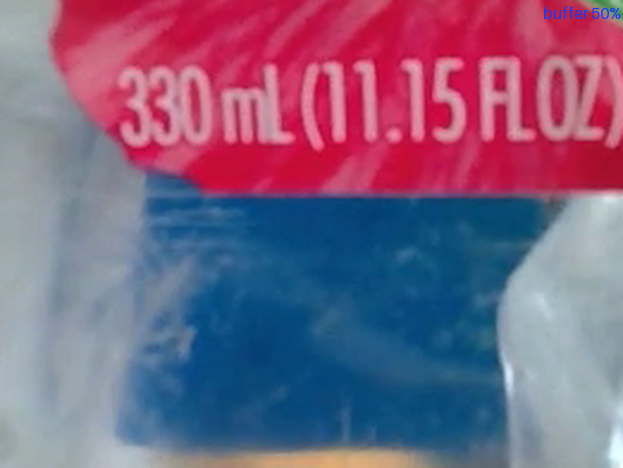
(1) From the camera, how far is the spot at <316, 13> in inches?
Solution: I'd say 2.0 inches.
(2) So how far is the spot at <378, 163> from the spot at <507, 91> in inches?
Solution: About 0.3 inches apart.
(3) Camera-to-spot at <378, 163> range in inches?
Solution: That's 2.0 inches.
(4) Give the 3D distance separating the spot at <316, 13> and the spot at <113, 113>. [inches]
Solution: Roughly 0.5 inches in a straight line.
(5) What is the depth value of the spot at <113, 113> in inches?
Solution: Close to 2.1 inches.
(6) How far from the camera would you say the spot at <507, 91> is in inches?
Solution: That's 2.0 inches.
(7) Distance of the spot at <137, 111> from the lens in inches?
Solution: Depth: 2.1 inches.
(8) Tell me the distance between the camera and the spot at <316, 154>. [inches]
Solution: Estimated at 2.0 inches.
